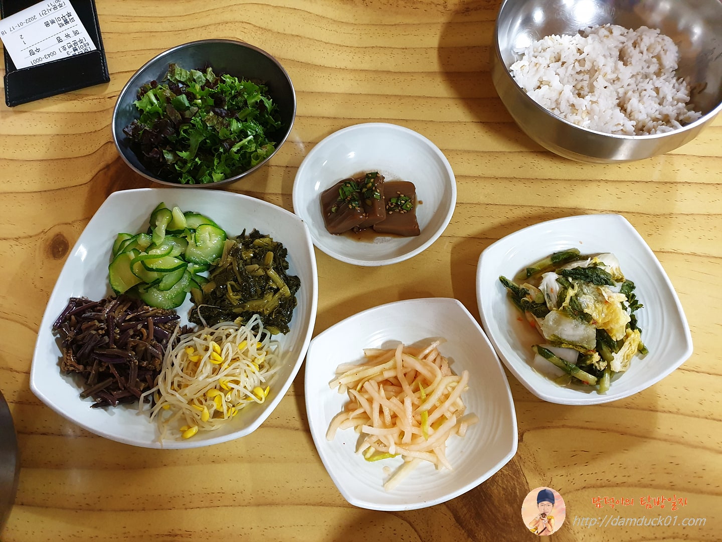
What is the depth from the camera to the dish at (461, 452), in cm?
40.1
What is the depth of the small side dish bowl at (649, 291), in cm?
42.2
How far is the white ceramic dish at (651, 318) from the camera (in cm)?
42.2
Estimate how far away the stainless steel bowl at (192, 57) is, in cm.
49.1
